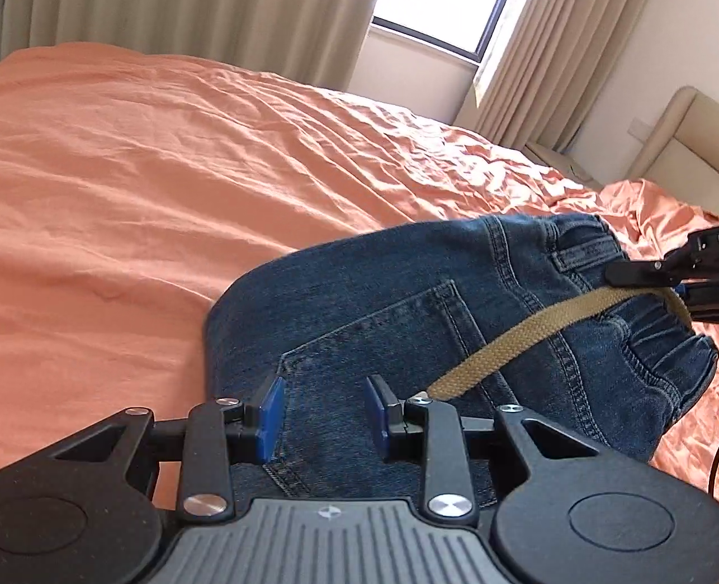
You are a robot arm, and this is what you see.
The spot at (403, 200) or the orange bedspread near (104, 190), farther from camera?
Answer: The spot at (403, 200)
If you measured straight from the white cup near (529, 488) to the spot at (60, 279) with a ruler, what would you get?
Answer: I can't answer that: there isn't a white cup in the photo.
